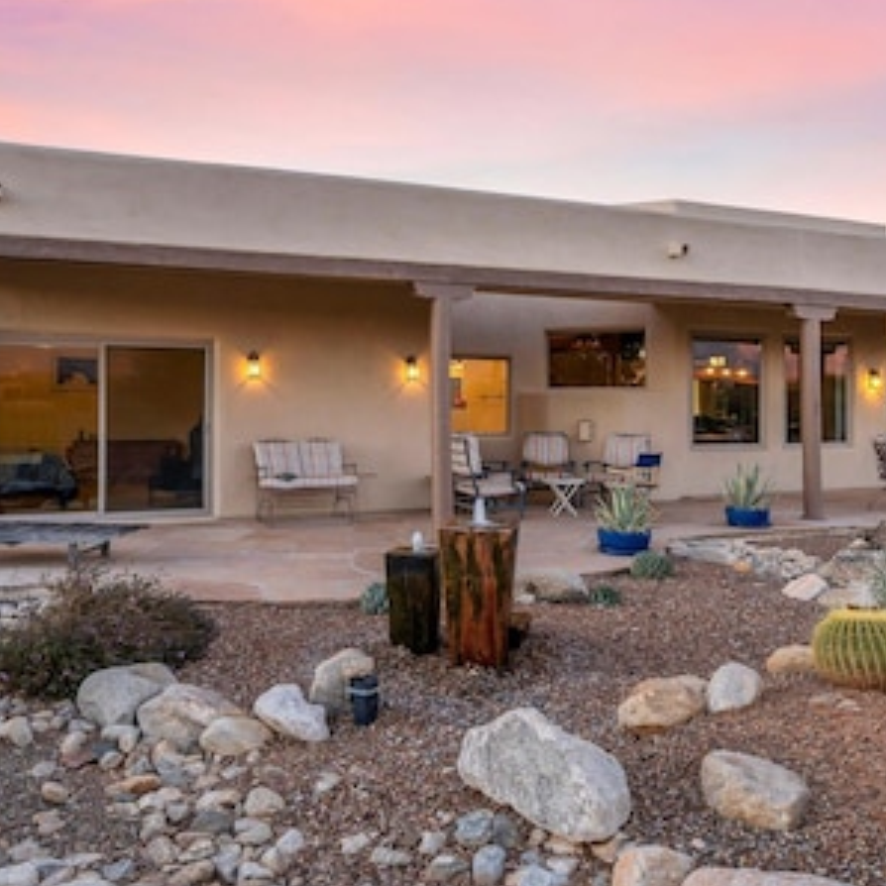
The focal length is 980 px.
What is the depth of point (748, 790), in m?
3.29
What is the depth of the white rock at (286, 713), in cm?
444.9
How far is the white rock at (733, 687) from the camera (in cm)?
431.6
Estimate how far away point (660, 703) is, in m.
4.23
